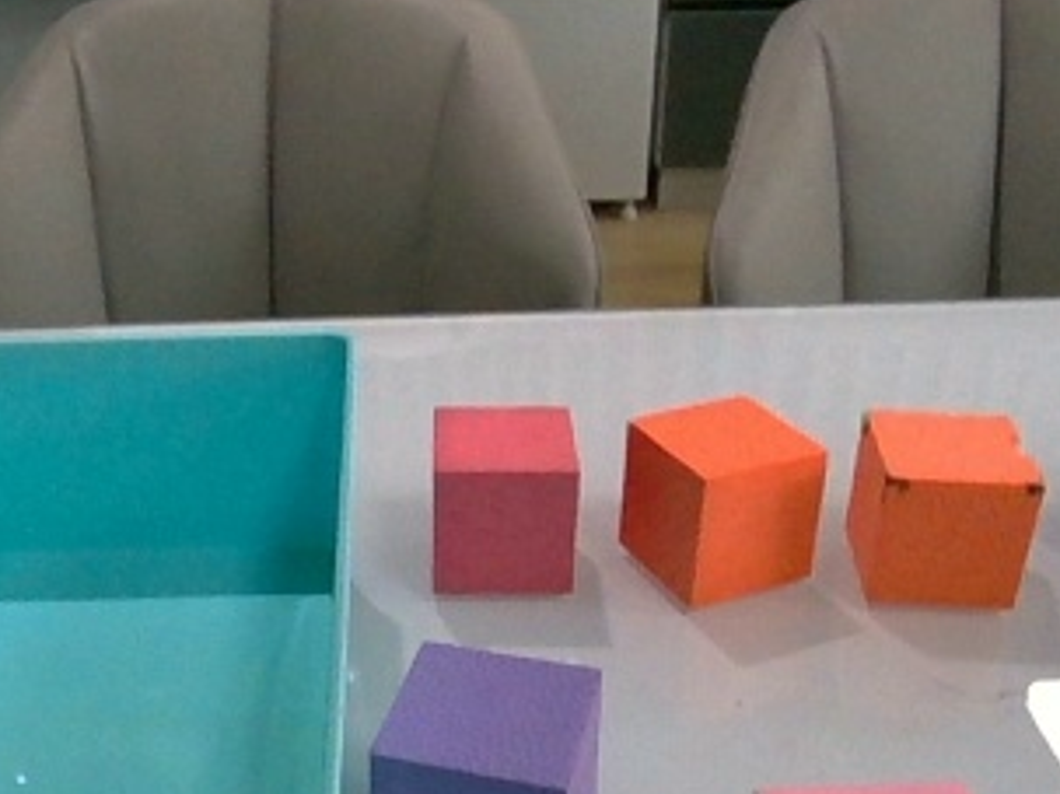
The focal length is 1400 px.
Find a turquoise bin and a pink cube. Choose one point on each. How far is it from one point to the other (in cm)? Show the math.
Turquoise bin: pixel (1, 589), depth ≈ 59.7 cm
Pink cube: pixel (505, 459), depth ≈ 56.0 cm
Offset in the image plane ≈ 21.8 cm
Depth offset = 59.7 - 56.0 = 3.7 cm
Straight-line distance = sqrt(offset in the image plane^2 + depth offset^2) = sqrt(21.8^2 + 3.7^2) = 22.1 cm
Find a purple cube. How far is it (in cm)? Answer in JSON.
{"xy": [484, 757], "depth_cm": 39.8}
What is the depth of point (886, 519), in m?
0.550
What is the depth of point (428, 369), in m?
0.809
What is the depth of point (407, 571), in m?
0.612
